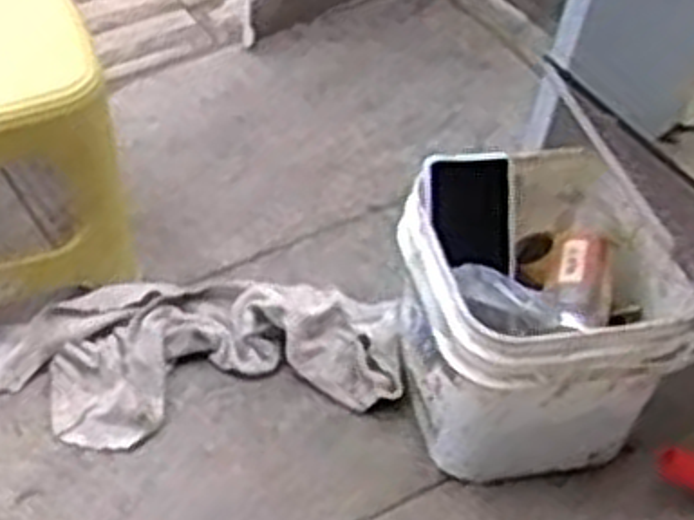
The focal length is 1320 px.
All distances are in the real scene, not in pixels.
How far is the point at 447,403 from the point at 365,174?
0.353m

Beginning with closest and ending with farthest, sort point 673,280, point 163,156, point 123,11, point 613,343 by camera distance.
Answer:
point 613,343 → point 673,280 → point 163,156 → point 123,11

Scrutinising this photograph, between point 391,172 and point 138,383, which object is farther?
point 391,172

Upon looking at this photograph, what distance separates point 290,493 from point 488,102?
0.550 m

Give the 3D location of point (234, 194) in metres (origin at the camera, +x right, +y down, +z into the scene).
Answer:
(-0.114, -0.066, 1.326)

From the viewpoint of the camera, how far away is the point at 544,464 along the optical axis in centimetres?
111.3

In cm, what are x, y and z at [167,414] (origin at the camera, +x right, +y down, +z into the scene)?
(-15.5, 13.4, 113.1)

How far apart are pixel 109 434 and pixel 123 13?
592 millimetres

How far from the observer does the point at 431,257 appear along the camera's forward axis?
1033 millimetres

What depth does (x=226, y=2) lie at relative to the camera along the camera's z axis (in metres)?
1.495

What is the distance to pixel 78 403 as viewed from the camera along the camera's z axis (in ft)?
3.673

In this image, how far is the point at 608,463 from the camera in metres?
1.139

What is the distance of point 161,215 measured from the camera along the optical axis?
1.274m

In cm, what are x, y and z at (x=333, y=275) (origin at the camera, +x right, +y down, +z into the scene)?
(-1.3, 1.5, 126.6)

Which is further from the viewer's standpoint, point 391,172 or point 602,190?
point 391,172

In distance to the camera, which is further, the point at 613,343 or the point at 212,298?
the point at 212,298

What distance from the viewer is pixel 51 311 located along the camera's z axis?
115.9 centimetres

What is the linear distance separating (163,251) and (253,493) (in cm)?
27.9

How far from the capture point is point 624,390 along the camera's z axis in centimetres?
106.2

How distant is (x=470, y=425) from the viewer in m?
1.064

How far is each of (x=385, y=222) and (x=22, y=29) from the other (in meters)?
0.416

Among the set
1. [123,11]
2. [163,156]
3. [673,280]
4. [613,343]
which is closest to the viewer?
[613,343]

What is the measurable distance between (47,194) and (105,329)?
193 mm
